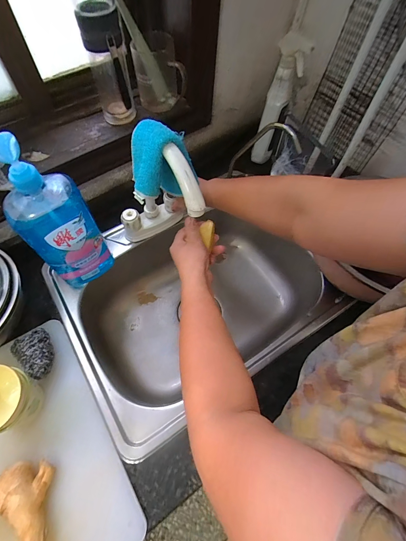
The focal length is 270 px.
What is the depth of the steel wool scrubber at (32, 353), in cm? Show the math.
Edge pixels: (22, 335), (45, 376)
Real size: about 7.9 cm
Size in the image = sqrt((45 - 22)^2 + (376 - 335)^2) = 47 px
Distance from the camera = focal length * real size / size in the image = 270 * 7.9 / 47 = 45.4 cm
